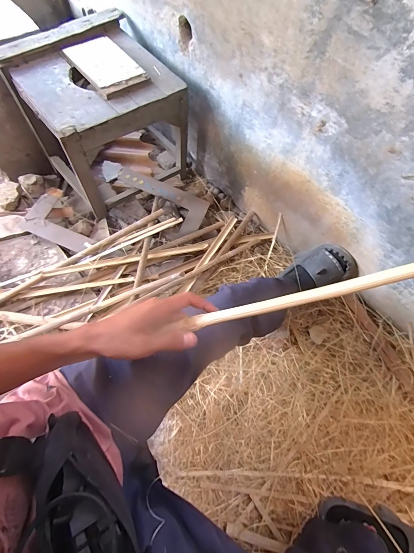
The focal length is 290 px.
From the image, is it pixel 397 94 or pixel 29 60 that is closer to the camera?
pixel 397 94

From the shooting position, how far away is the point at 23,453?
0.325 meters

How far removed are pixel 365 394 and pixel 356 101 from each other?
766mm

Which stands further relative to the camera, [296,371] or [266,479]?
[296,371]

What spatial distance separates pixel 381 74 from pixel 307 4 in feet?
0.637

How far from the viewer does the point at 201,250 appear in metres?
1.051

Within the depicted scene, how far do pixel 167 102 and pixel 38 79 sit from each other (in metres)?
0.392

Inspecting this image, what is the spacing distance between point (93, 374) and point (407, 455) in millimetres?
823

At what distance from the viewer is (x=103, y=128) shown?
0.791 metres

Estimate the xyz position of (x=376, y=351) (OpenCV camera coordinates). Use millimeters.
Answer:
(530, 227, 902)

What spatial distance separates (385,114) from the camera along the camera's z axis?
542 millimetres

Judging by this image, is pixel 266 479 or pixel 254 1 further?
pixel 266 479

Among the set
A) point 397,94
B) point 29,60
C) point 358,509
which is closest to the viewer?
point 397,94

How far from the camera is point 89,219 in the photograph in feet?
3.668

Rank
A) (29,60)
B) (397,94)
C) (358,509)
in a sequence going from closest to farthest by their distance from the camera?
(397,94)
(358,509)
(29,60)

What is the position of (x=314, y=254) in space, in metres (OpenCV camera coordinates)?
(0.363, -0.078, 0.953)

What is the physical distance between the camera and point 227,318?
1.250 feet

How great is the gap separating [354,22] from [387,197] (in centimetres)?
36.1

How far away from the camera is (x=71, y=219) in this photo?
110.3 centimetres

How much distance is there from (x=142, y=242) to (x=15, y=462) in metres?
0.772

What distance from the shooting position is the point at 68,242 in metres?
1.067

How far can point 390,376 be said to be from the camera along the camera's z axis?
882mm

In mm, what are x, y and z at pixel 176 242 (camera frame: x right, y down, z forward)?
(-111, -132, 1069)
